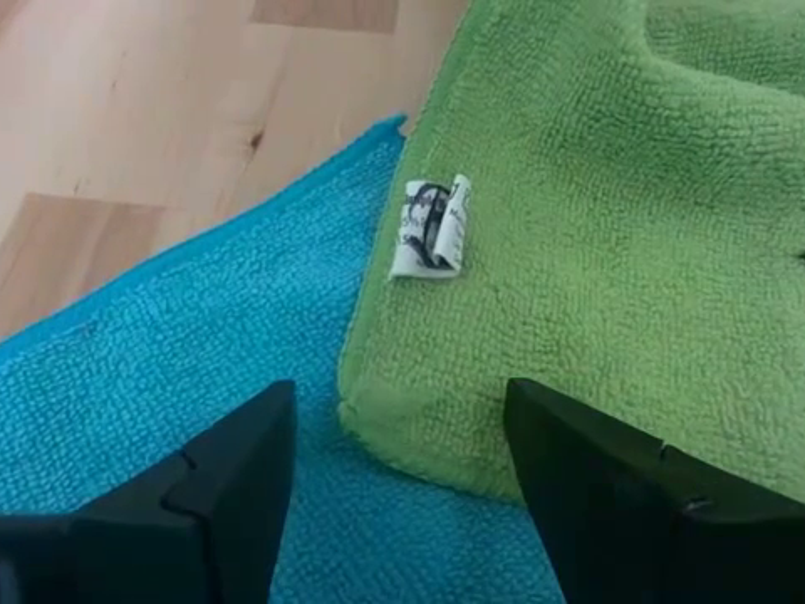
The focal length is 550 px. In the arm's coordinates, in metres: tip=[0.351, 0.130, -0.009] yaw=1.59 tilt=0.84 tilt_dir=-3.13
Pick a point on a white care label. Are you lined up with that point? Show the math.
White care label: at (426, 259)
Spot straight below the gripper: (399, 400)
Offset right in the picture ≈ 0.007 m
Offset up in the picture ≈ 0.030 m
Picture right, in the arm's axes = (cos(yaw), sin(yaw)) = (cos(1.59), sin(1.59)) = (-0.019, 1.000)
Picture up, in the arm's axes = (-sin(yaw), cos(yaw)) = (-1.000, -0.019)
Move = offset right × picture right + offset up × picture up = 0.007 × (-0.019, 1.000) + 0.030 × (-1.000, -0.019) = (-0.030, 0.006) m
New position = tip + move = (0.351, 0.130) + (-0.030, 0.006) = (0.321, 0.136) m
Length of the move = √((-0.030)² + 0.006²) = 0.031 m
Lined up (within 0.02 m)? 0.031 ≥ 0.02, so no
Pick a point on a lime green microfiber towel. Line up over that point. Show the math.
Lime green microfiber towel: at (658, 128)
Spot straight below the gripper: (399, 400)
Offset right in the picture ≈ 0.065 m
Offset up in the picture ≈ 0.066 m
Picture right, in the arm's axes = (cos(yaw), sin(yaw)) = (cos(1.59), sin(1.59)) = (-0.019, 1.000)
Picture up, in the arm's axes = (-sin(yaw), cos(yaw)) = (-1.000, -0.019)
Move = offset right × picture right + offset up × picture up = 0.065 × (-0.019, 1.000) + 0.066 × (-1.000, -0.019) = (-0.067, 0.064) m
New position = tip + move = (0.351, 0.130) + (-0.067, 0.064) = (0.284, 0.194) m
Length of the move = √((-0.067)² + 0.064²) = 0.093 m
Already lined up (within 0.02 m)? 0.093 ≥ 0.02, so no
